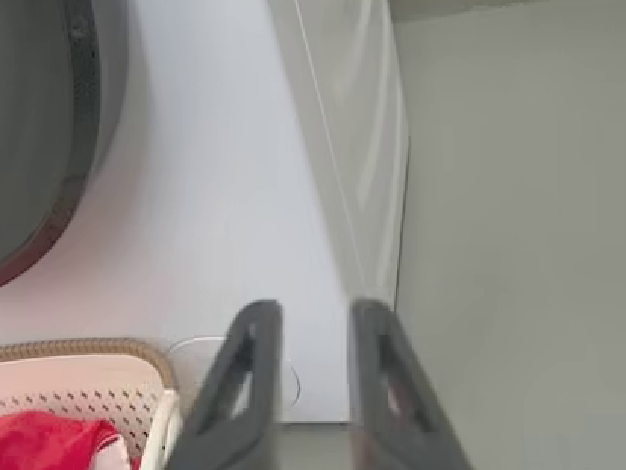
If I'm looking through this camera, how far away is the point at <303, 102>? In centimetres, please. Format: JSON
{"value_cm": 39.8}
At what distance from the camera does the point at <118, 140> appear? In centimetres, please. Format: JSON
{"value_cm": 41.5}
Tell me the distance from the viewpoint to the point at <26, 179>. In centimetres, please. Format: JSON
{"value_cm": 39.5}
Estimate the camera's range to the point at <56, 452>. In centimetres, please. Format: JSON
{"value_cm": 50.9}
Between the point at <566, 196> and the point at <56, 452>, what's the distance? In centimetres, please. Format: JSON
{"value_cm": 51.2}
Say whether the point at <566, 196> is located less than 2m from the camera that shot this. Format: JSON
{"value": true}
